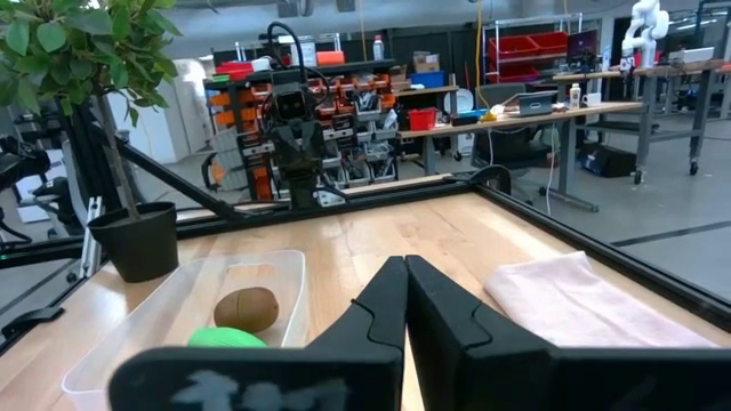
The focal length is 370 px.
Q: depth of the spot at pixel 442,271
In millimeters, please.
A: 487
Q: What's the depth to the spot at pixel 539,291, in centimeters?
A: 39.7
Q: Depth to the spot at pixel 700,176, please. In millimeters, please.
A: 3146
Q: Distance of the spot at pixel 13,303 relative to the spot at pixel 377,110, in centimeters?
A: 248.5
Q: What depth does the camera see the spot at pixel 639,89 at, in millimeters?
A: 3116
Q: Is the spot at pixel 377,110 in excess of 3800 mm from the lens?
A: no
